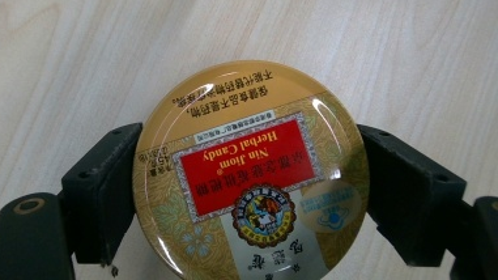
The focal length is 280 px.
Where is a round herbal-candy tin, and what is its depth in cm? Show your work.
Position in the image: (250, 172)
Edges: (133, 170), (367, 170)
Span in pixels = 367 - 133 = 234 px
Physical span ≈ 6.7 cm
Depth = focal length × physical span / span in pixels = 280 × 6.7 / 234 = 8.0 cm
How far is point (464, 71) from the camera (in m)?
0.142
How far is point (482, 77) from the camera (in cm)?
14.2
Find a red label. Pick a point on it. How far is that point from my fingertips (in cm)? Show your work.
Where the fingertips would meet: at (245, 142), depth ≈ 11.4 cm
Red label: at (264, 157), depth ≈ 8.0 cm
Forward = object depth - fingertip depth = 8.0 - 11.4 = -3.4 cm
Right of the fingertips ≈ 0.3 cm
Down from the fingertips ≈ 0.2 cm
Distance = √(forward² + right² + down²) = √((-3.4)² + 0.3² + 0.2²) = 3.4 cm
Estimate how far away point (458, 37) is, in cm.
14.4
